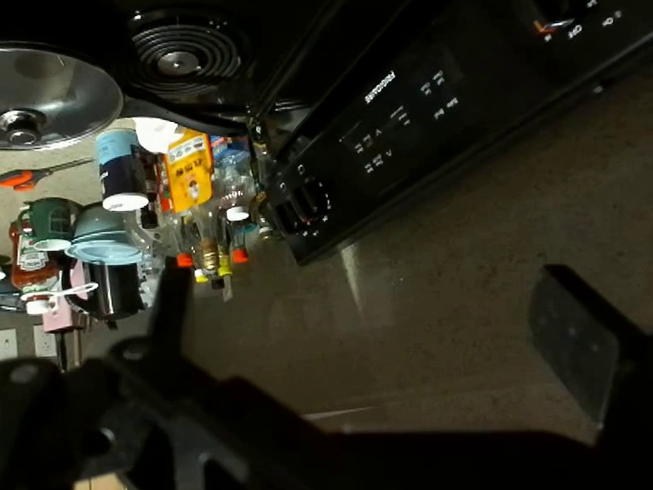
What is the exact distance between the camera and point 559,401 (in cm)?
73.0

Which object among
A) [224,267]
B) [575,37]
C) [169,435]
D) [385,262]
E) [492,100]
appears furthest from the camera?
[224,267]

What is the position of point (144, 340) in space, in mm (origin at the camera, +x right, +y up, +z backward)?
(-34, -18, -115)

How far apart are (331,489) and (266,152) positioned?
3.578 feet

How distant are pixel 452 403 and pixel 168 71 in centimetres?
61.8

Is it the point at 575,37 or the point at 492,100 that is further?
the point at 492,100

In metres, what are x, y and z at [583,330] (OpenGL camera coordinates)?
(0.055, -0.019, -0.145)

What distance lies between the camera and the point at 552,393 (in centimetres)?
73.9

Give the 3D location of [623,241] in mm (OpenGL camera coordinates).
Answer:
(291, 4, -660)

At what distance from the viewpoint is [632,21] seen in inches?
19.80

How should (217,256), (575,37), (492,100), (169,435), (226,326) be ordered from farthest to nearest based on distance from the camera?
(226,326), (217,256), (492,100), (575,37), (169,435)

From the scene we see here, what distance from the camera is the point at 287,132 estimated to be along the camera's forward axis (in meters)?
1.12

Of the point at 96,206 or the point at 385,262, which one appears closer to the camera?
the point at 385,262

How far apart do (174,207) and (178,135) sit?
0.14m

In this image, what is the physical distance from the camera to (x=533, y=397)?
0.76 m

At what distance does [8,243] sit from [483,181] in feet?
4.39

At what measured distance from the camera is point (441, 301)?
0.90 meters

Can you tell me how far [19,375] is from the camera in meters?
0.10

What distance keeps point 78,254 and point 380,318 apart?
863 mm

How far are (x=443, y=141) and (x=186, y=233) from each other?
0.68 meters

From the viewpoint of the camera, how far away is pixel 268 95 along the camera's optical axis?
1.02 m

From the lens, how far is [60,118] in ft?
2.70
